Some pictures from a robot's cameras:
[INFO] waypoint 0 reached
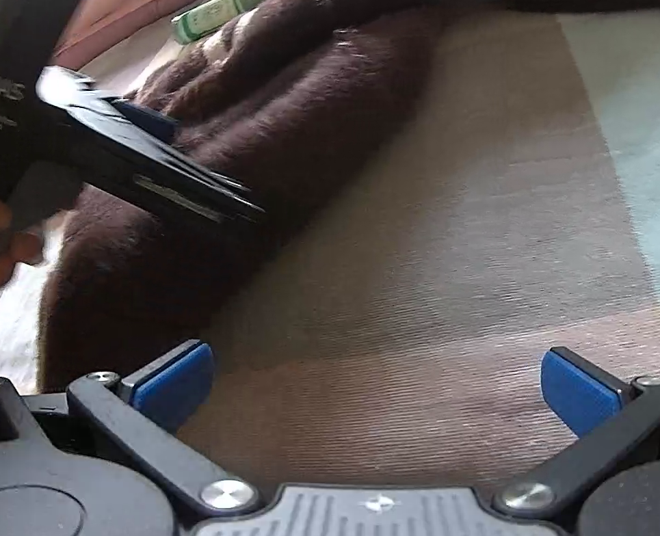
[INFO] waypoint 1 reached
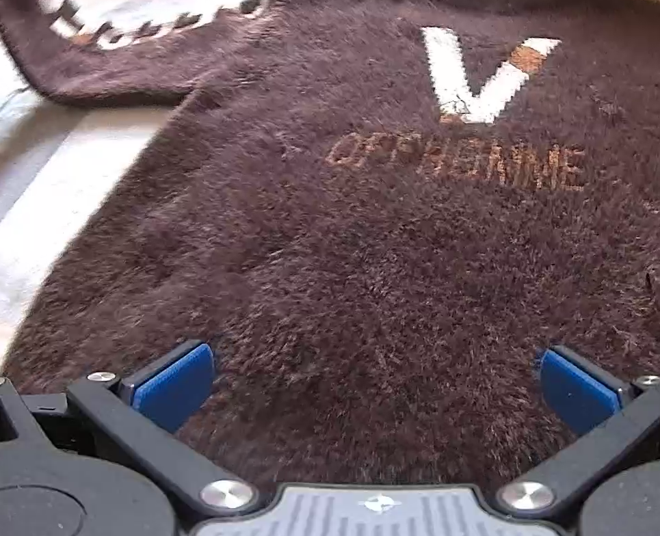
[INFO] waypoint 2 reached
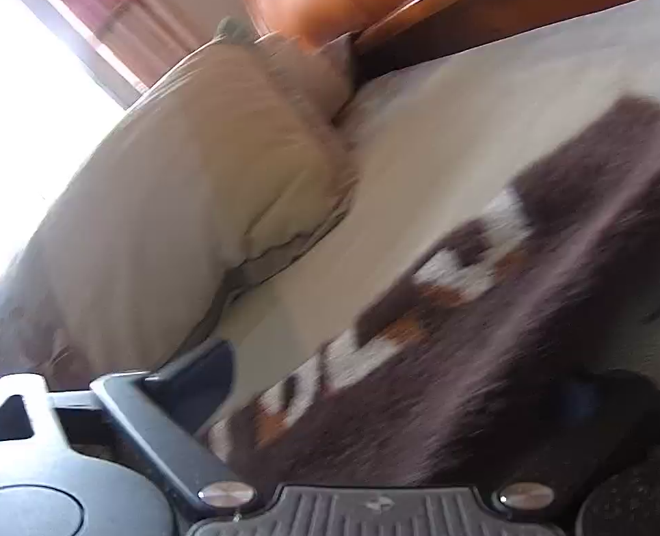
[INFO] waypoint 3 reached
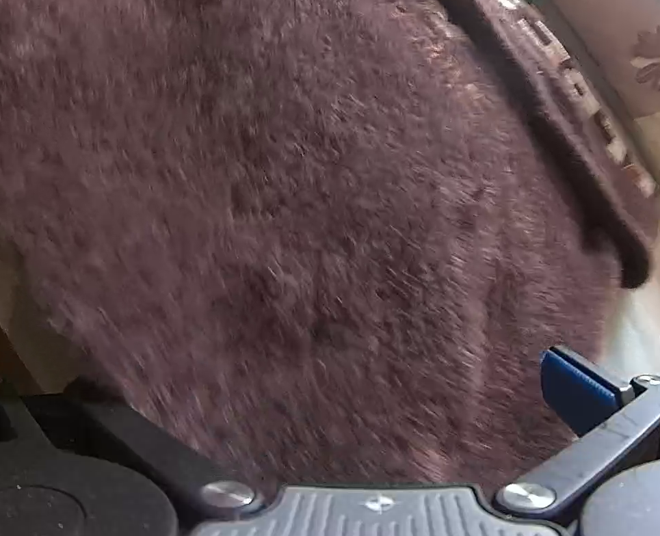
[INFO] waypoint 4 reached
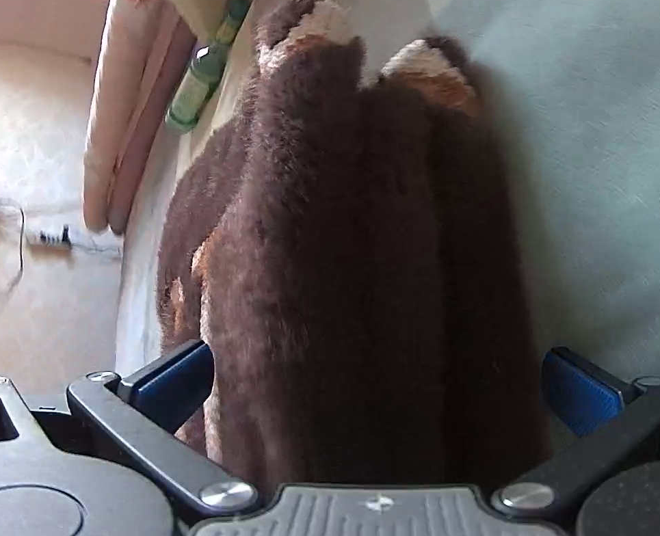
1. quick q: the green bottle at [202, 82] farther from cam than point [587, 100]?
Yes.
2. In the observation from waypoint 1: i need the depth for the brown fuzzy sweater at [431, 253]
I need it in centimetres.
Approx. 23.6 centimetres.
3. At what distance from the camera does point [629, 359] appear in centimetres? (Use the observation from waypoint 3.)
Approx. 30.3 centimetres.
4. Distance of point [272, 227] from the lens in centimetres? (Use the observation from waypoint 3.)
Approx. 16.1 centimetres.
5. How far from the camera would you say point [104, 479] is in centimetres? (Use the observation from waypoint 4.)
Approx. 6.2 centimetres.
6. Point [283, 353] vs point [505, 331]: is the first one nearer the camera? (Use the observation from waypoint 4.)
Yes.
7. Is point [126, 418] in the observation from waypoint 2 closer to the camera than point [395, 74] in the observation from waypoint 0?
Yes.
